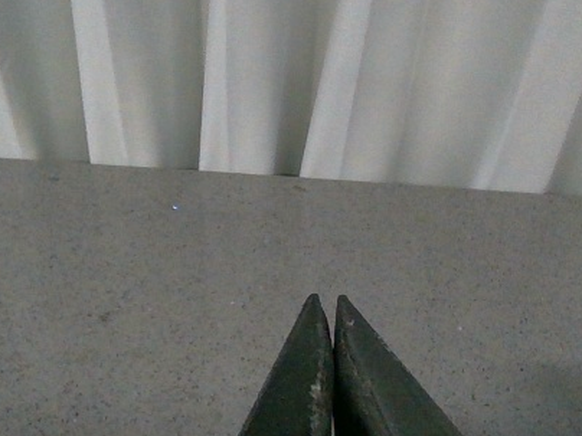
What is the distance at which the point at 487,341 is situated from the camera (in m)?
0.473

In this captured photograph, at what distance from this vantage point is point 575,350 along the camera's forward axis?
1.549ft

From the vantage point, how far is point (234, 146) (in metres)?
0.654

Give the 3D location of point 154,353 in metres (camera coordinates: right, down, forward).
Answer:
(-0.104, 0.103, 0.439)

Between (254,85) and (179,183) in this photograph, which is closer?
(254,85)

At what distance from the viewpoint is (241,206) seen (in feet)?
2.034

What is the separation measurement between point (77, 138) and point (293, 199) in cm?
27.8

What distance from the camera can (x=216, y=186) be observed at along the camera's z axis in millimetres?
652

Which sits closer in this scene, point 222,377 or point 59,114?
point 222,377

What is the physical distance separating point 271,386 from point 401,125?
591 millimetres

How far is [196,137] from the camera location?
27.59 inches

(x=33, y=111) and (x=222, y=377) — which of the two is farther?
(x=33, y=111)

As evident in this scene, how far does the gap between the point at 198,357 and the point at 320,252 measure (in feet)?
0.561

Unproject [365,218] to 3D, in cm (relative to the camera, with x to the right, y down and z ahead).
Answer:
(7.8, 0.0, 61.4)

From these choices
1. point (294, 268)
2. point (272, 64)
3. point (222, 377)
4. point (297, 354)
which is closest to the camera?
point (297, 354)

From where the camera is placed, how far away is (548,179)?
2.213 ft

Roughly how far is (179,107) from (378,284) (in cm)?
31.7

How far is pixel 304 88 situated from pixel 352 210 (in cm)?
14.6

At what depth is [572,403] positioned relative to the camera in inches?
16.82

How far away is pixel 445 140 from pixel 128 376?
42.7 cm

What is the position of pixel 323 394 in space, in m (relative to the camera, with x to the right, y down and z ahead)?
(0.004, 0.023, 0.076)

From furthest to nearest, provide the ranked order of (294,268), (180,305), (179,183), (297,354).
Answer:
1. (179,183)
2. (294,268)
3. (180,305)
4. (297,354)

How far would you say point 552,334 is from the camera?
48.4 centimetres
